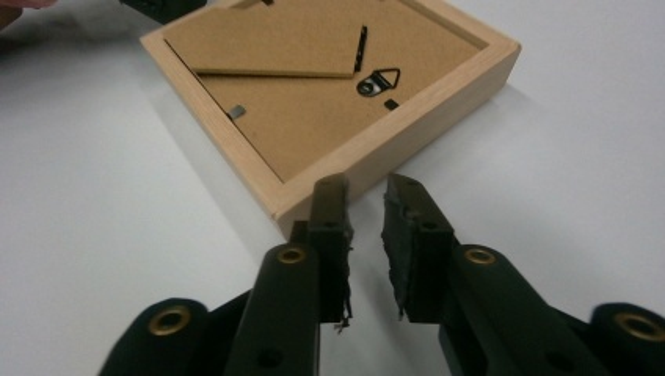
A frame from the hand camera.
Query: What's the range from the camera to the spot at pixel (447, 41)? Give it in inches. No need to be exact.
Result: 6 in.
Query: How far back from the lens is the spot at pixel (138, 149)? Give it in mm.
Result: It's 163 mm away.
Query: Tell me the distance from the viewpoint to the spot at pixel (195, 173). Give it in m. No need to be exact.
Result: 0.15 m or so.
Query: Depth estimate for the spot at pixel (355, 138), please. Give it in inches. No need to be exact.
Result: Looks like 5 in.
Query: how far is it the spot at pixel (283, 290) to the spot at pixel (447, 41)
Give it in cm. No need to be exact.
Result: approx 13 cm
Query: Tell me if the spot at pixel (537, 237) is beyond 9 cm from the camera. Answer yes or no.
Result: yes
